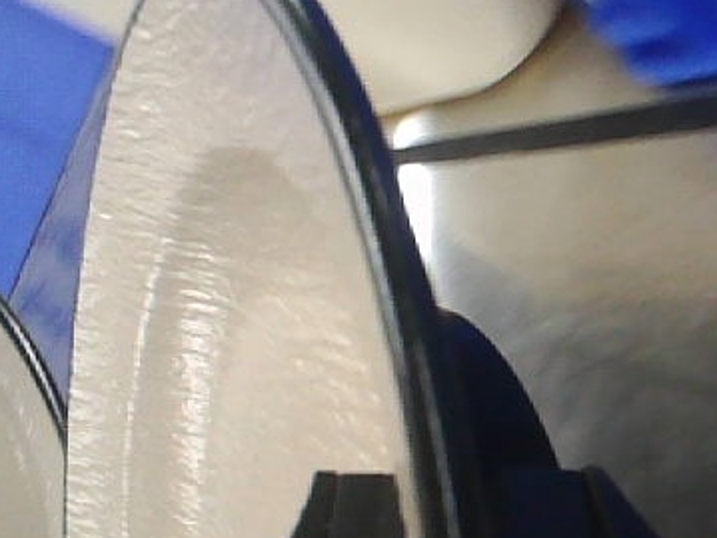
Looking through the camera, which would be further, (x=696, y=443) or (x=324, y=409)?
(x=696, y=443)

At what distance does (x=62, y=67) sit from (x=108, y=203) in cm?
64.2

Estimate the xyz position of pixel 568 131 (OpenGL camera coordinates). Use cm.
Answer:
(8.7, 5.8, -40.4)

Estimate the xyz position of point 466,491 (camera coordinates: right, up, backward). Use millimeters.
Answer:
(10, -20, -90)

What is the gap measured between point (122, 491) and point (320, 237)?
0.109 metres

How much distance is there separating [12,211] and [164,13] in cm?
67.7

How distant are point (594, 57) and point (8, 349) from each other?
0.824 feet

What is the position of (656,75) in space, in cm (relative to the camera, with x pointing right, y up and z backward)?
(11.1, 7.3, -36.1)

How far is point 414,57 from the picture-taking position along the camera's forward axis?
1.392 ft

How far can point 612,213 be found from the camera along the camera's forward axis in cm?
36.9

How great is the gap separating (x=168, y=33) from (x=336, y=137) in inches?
3.77

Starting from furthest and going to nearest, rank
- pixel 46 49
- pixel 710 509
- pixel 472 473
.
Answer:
pixel 46 49 > pixel 710 509 > pixel 472 473

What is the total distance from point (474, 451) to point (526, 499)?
0.033 ft

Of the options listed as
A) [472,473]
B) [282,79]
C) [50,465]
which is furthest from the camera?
[50,465]

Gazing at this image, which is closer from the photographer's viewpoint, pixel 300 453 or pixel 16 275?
pixel 300 453

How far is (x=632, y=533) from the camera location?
0.093 metres

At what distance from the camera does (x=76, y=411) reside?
25.7 cm

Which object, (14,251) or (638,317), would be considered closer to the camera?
(638,317)

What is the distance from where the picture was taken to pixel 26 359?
0.317m

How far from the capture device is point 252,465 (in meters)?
0.207

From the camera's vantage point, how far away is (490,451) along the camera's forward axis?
114mm

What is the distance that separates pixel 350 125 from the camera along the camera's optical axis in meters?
0.110

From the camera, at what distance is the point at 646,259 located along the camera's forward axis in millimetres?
345
